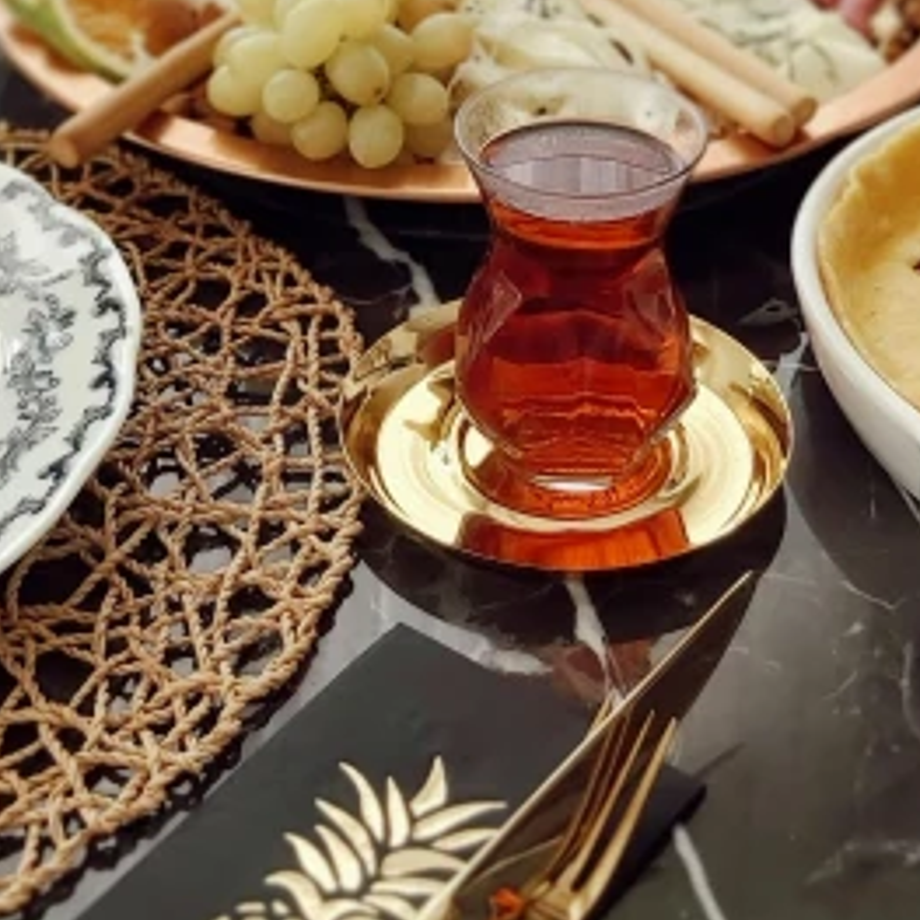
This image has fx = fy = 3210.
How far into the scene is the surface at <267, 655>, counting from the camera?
It's roughly 0.714 metres from the lens.
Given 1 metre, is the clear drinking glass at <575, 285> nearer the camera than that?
yes
